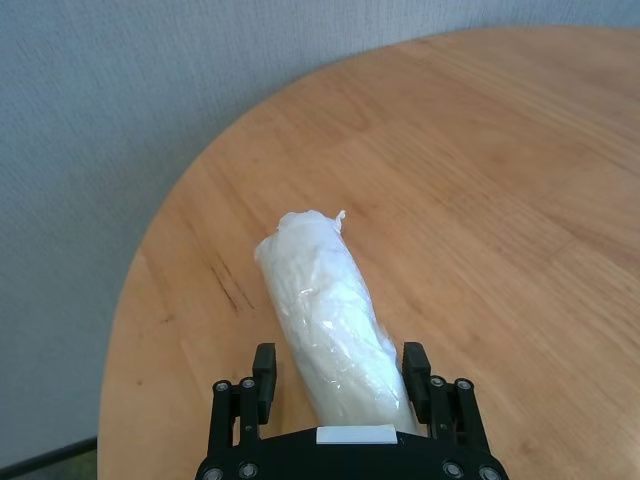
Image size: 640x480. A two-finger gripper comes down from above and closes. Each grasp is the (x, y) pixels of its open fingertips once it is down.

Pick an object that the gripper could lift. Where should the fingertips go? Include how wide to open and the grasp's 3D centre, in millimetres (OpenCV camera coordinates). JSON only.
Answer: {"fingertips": [[255, 330], [387, 299]], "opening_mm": 68, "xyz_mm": [3, 36, 198]}

